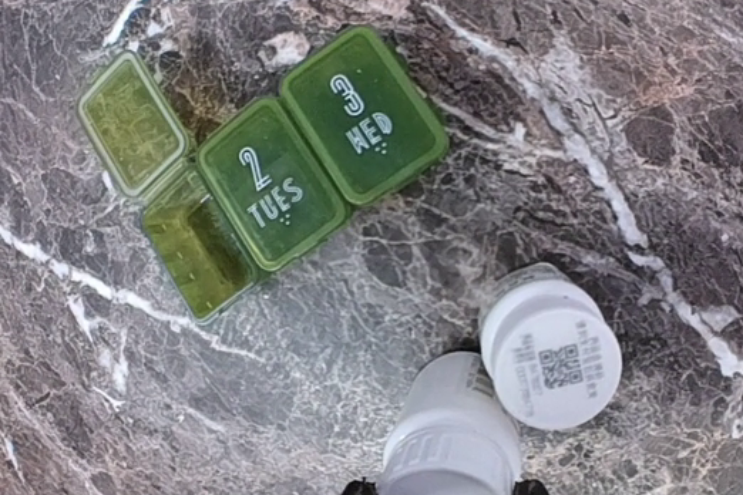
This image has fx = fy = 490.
(1) If the camera pans steadily, which direction, left or right, makes the green weekly pill organizer at (238, 205) drop out of view soonest? Answer in JSON.
Solution: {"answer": "right"}
(2) Pushing the green weekly pill organizer at (238, 205) from its right side in the image, would it travel toward the middle or the edge of the photo? Answer in JSON.
Solution: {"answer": "the edge"}
